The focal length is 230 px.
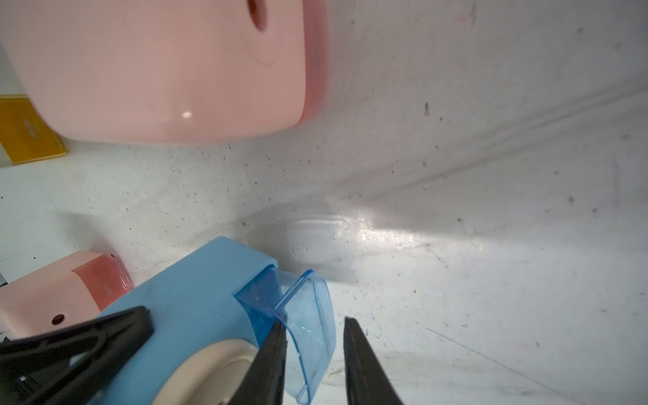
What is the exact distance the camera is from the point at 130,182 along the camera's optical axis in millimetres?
187

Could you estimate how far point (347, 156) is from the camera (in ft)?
0.39

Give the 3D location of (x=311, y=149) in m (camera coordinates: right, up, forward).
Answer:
(-0.003, 0.027, 0.123)

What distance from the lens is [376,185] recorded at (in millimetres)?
118

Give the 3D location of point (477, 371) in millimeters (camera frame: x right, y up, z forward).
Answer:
(97, -95, 137)

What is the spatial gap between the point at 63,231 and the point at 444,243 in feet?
1.27

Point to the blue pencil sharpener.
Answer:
(196, 297)

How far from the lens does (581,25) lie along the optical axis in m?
0.07

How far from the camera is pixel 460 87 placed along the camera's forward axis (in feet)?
0.30

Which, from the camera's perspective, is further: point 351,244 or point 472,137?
point 351,244

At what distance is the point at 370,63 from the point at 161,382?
0.14 meters

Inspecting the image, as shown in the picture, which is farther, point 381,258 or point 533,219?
point 381,258

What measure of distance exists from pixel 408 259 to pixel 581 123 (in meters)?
0.09

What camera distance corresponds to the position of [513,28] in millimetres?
80

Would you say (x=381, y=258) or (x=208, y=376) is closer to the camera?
(x=208, y=376)

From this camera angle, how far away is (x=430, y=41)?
3.51 inches

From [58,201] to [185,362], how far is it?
0.928ft

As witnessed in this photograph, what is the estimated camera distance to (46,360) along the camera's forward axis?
0.08m
